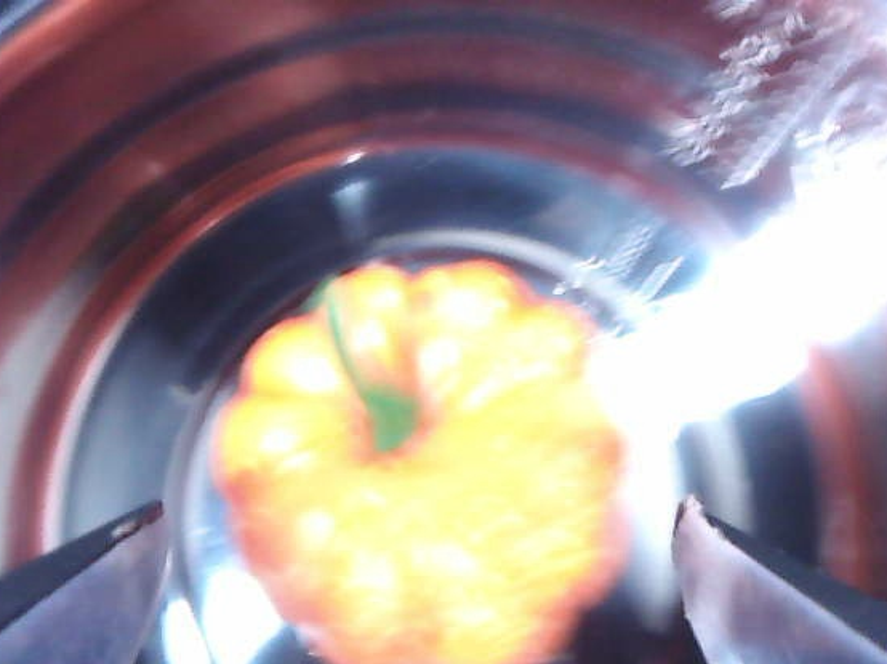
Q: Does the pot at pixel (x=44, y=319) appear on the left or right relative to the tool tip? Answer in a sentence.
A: The answer is left.
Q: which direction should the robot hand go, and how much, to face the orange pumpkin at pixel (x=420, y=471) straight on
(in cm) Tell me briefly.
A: About 0.1 centimetres to the left and 1.4 centimetres up.
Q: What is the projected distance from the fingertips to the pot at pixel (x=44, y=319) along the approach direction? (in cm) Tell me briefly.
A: 4.4 centimetres forward.
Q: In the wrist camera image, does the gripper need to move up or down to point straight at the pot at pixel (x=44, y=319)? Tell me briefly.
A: Up from the camera's view.
